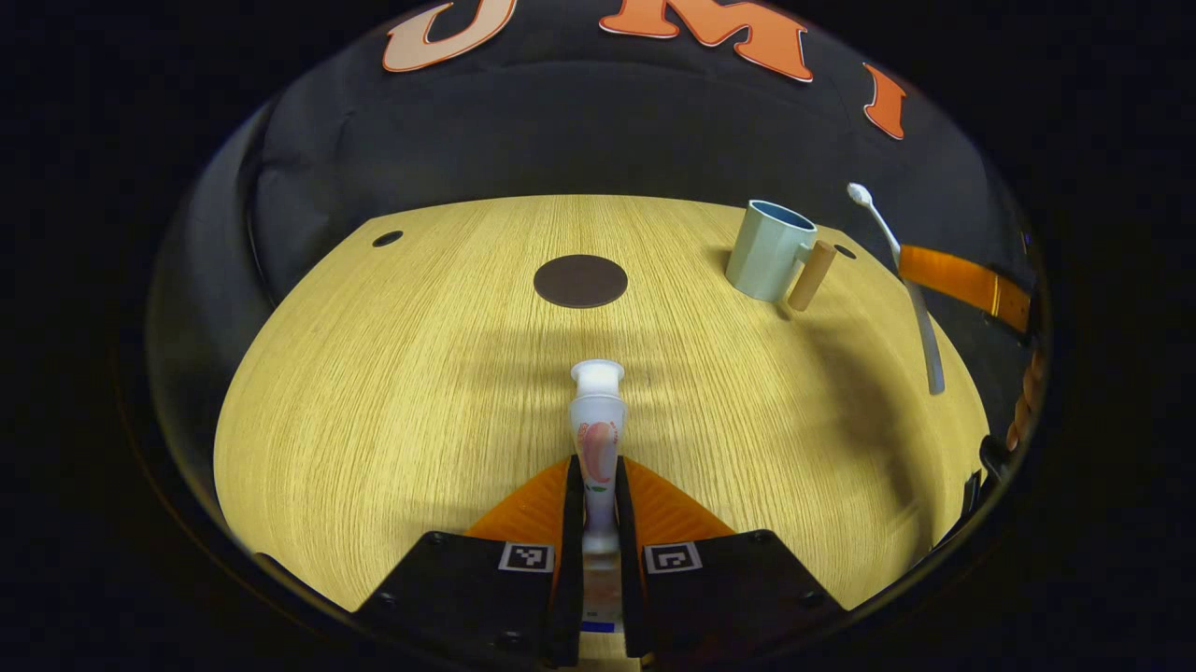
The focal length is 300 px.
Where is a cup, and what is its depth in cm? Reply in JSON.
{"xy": [768, 250], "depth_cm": 25.4}
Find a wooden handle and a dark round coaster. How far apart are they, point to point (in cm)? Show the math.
Wooden handle: pixel (810, 274), depth ≈ 23.7 cm
Dark round coaster: pixel (580, 281), depth ≈ 29.0 cm
Gap across the image ≈ 23.0 cm
Depth gap = 29.0 - 23.7 = 5.3 cm
Distance = sqrt(gap across the image^2 + depth gap^2) = sqrt(23.0^2 + 5.3^2) = 23.6 cm
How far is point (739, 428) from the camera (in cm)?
18.8
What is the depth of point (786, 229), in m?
0.225
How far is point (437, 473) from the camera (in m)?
0.158
